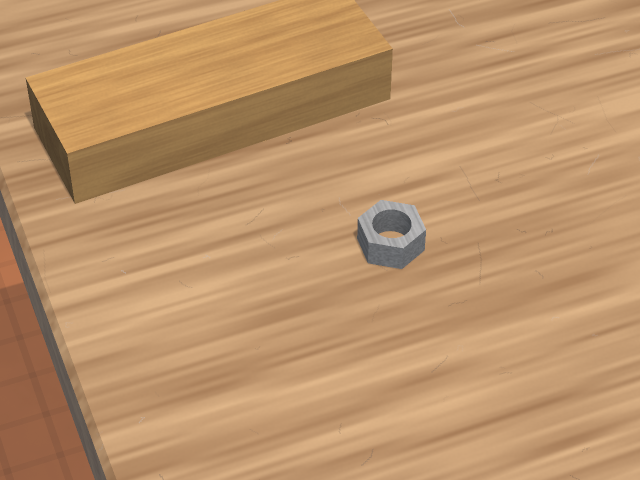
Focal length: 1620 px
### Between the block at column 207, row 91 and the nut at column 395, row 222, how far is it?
6.4 cm

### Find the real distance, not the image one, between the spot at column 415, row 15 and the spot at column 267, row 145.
7.3 cm

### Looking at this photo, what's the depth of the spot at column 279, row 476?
38.6 cm

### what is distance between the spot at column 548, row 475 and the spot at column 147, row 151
14.2 cm

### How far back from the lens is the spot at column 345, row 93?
46.5 cm

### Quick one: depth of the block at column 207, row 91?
44.9 cm

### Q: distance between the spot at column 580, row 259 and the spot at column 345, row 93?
8.5 cm

